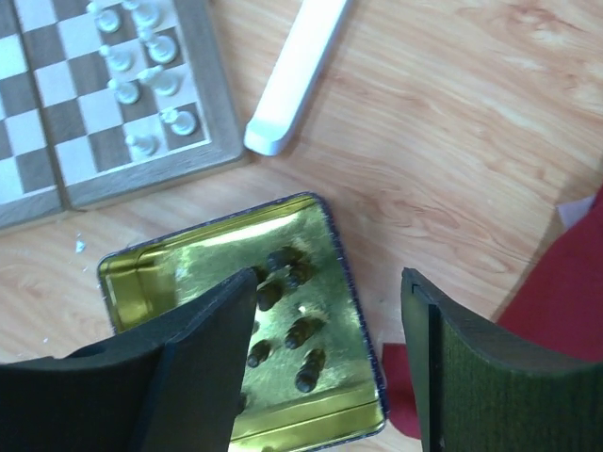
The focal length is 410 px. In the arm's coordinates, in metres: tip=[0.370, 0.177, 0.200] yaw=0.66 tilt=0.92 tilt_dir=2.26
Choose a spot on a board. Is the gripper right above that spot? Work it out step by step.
Board: pixel (43, 136)
Where the gripper would land: (343, 261)
Gap right in the picture ≈ -0.237 m
Gap up in the picture ≈ 0.096 m
Picture right, in the arm's axes = (cos(yaw), sin(yaw)) = (cos(0.66), sin(0.66)) = (0.790, 0.613)
Picture up, in the arm's axes = (-sin(yaw), cos(yaw)) = (-0.613, 0.790)
Move = gap right × picture right + gap up × picture up = -0.237 × (0.790, 0.613) + 0.096 × (-0.613, 0.790) = (-0.246, -0.069) m
Target = tip + move = (0.370, 0.177) + (-0.246, -0.069) = (0.124, 0.108) m
Length of the move = √((-0.246)² + (-0.069)²) = 0.255 m
Lined up (within 0.02 m)? 0.255 ≥ 0.02, so no
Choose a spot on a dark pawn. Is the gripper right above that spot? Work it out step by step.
Dark pawn: pixel (307, 377)
Where the gripper would land: (343, 261)
Gap right in the picture ≈ -0.025 m
Gap up in the picture ≈ -0.079 m
Picture right, in the arm's axes = (cos(yaw), sin(yaw)) = (cos(0.66), sin(0.66)) = (0.790, 0.613)
Picture up, in the arm's axes = (-sin(yaw), cos(yaw)) = (-0.613, 0.790)
Move = gap right × picture right + gap up × picture up = -0.025 × (0.790, 0.613) + (-0.079) × (-0.613, 0.790) = (0.029, -0.078) m
Target = tip + move = (0.370, 0.177) + (0.029, -0.078) = (0.399, 0.099) m
Length of the move = √(0.029² + (-0.078)²) = 0.083 m
Lined up (within 0.02 m)? 0.083 ≥ 0.02, so no
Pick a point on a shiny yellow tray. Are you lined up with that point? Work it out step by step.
Shiny yellow tray: pixel (154, 275)
Where the gripper would land: (343, 261)
Gap right in the picture ≈ -0.158 m
Gap up in the picture ≈ -0.015 m
Picture right, in the arm's axes = (cos(yaw), sin(yaw)) = (cos(0.66), sin(0.66)) = (0.790, 0.613)
Picture up, in the arm's axes = (-sin(yaw), cos(yaw)) = (-0.613, 0.790)
Move = gap right × picture right + gap up × picture up = -0.158 × (0.790, 0.613) + (-0.015) × (-0.613, 0.790) = (-0.116, -0.109) m
Target = tip + move = (0.370, 0.177) + (-0.116, -0.109) = (0.254, 0.068) m
Length of the move = √((-0.116)² + (-0.109)²) = 0.159 m
Lined up (within 0.02 m)? 0.159 ≥ 0.02, so no
